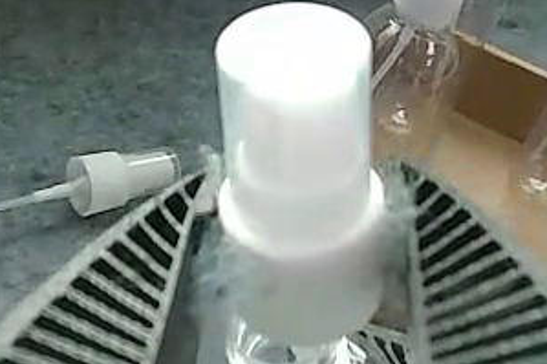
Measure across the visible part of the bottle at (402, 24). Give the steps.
Real span ≈ 3.3 cm
Edges: (371, 16), (454, 39)
Apparent span = √((454 - 371)² + (39 - 16)²) = 86 px
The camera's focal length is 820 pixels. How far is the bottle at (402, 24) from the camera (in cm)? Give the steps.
Depth = focal length · real span / apparent span = 820 · 3.3 / 86 = 31.5 cm
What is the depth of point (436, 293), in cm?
10.1
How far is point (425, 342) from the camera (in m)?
0.093
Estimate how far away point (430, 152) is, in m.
0.394
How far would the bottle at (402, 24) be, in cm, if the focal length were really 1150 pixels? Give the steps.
Depth = focal length · real span / apparent span = 1150 · 3.3 / 86 = 44.1 cm
